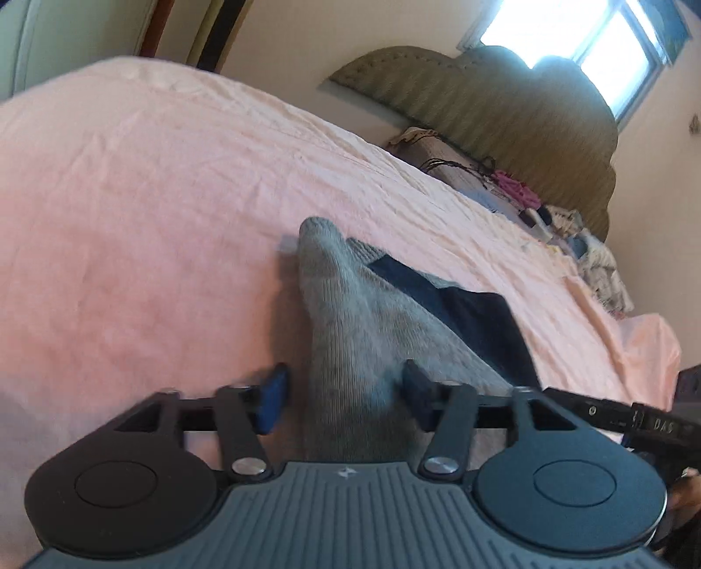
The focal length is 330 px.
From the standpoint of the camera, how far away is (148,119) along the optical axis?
24.8cm

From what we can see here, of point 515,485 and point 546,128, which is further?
point 546,128

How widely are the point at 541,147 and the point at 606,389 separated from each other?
1.298 m

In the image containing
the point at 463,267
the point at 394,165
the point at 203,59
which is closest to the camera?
the point at 463,267

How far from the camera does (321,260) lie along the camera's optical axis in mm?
197

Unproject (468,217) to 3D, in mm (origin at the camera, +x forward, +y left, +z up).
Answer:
(530, -212, 127)

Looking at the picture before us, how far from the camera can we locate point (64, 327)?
109mm

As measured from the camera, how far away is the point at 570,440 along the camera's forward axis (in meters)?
0.058

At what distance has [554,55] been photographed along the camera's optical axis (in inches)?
35.76

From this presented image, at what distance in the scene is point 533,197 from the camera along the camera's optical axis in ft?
4.185

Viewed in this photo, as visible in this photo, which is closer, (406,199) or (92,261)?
(92,261)

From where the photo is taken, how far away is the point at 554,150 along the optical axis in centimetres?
123.2

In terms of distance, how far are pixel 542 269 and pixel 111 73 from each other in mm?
789

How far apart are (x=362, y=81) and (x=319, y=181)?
98.3cm

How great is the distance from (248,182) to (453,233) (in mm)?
267

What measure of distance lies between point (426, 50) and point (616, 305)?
131.7 cm

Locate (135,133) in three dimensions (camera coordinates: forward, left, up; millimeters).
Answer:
(224, 188, 141)

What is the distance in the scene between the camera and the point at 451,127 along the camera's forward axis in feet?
3.878

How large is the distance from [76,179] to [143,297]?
11.7cm

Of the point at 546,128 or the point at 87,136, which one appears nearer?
the point at 87,136

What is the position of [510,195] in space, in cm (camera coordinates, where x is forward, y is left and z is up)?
(121.0, -68.8, 39.8)

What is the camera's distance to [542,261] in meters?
0.600

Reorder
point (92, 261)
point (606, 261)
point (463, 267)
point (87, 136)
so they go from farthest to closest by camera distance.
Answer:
1. point (606, 261)
2. point (463, 267)
3. point (87, 136)
4. point (92, 261)
